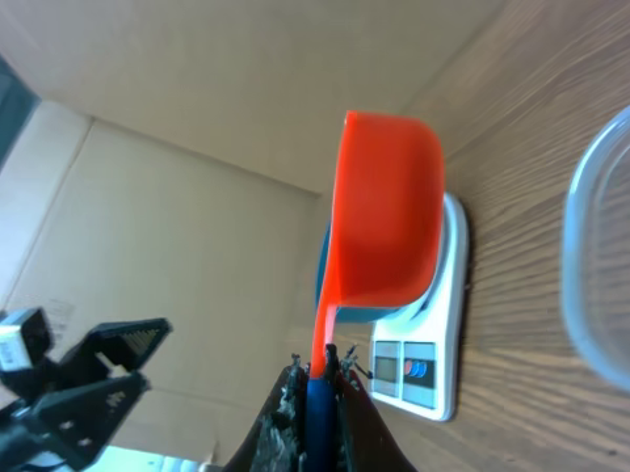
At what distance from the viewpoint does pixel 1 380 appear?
37.0cm

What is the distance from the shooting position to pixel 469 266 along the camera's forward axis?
0.383 m

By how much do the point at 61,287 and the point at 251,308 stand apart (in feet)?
1.569

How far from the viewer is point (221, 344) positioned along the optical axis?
1.162 meters

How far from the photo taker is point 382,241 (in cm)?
10.9

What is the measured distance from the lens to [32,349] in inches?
14.68

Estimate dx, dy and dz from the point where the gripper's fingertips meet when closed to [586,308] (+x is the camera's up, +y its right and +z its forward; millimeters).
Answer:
(5, 105, 71)

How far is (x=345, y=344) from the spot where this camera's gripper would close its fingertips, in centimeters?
57.1

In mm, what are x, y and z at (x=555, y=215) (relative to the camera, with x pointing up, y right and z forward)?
(14, 171, 294)

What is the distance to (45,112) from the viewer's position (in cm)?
109.3

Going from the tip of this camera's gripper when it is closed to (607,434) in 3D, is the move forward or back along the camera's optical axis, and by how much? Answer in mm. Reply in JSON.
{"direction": "forward", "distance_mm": 120}

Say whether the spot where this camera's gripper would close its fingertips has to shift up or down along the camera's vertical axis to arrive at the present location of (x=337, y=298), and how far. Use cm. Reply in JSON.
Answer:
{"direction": "up", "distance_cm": 1.9}

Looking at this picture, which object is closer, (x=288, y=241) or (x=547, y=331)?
(x=547, y=331)

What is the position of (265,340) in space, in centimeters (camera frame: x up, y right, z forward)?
(-28.8, -13.4, 118.7)

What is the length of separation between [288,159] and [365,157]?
92.1 cm

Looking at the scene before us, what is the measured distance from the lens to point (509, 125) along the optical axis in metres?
0.383

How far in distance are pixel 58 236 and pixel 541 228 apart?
1137mm

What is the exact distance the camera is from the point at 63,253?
1.100m

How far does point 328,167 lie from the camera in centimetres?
101.5

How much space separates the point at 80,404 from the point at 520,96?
1.493ft

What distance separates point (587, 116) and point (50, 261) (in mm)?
1182

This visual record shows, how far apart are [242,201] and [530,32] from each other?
0.901 m

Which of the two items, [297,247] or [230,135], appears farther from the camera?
[297,247]

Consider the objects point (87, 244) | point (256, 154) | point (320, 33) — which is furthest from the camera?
point (87, 244)

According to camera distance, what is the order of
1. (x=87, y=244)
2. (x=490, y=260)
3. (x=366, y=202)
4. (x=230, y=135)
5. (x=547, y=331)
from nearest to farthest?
(x=366, y=202), (x=547, y=331), (x=490, y=260), (x=230, y=135), (x=87, y=244)

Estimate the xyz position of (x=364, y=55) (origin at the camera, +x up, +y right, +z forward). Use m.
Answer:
(0.257, 0.071, 0.601)

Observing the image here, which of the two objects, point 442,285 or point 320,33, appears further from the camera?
point 320,33
